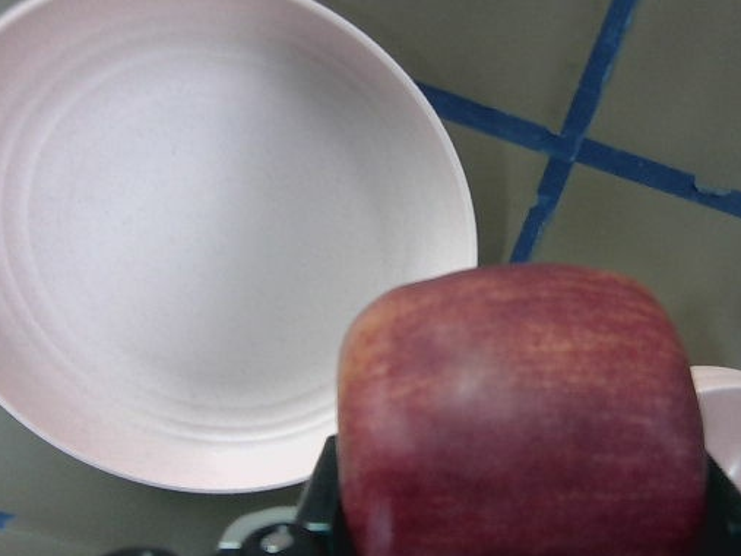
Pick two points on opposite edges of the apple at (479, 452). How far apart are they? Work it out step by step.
Actual size ≈ 6.6 cm
Endpoints: (338, 452), (705, 452)
Size in pixels = 705 - 338 = 367 px
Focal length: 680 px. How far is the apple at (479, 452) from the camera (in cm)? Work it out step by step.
Depth = focal length · actual size / size in pixels = 680 · 6.6 / 367 = 12.2 cm
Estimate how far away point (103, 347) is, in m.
0.275
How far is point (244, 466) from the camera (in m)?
0.282
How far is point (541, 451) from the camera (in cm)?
11.2
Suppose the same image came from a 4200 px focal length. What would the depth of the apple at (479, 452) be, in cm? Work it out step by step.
Depth = focal length · actual size / size in pixels = 4200 · 6.6 / 367 = 75.5 cm
